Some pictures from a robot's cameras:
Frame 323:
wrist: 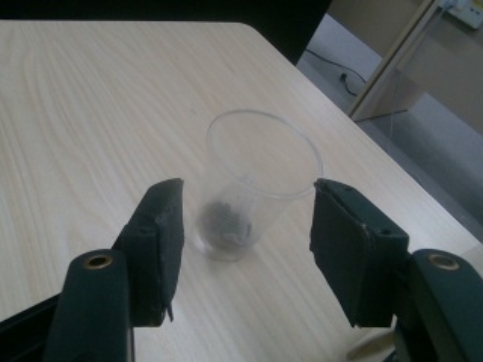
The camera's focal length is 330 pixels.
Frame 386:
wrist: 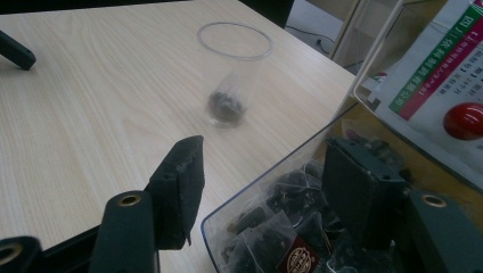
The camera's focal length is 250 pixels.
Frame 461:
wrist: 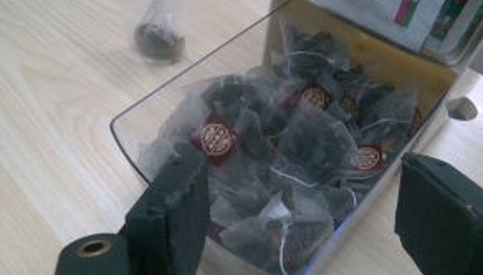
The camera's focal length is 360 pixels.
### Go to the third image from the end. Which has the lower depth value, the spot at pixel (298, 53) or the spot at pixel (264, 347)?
The spot at pixel (264, 347)

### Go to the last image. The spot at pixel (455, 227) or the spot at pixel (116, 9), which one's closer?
The spot at pixel (455, 227)

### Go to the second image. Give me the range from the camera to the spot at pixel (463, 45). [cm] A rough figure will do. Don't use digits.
Eleven centimetres

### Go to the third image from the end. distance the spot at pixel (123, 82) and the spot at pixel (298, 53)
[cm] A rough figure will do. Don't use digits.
One hundred eighteen centimetres

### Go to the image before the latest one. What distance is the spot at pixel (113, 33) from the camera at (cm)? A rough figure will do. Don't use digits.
Thirty-eight centimetres

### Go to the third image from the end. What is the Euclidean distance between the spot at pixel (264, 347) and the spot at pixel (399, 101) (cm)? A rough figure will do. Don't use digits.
One hundred eighty-six centimetres

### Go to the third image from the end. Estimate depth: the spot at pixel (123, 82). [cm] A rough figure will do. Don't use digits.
Thirty-four centimetres

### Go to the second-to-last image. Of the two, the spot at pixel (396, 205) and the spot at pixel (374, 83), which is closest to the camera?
The spot at pixel (396, 205)

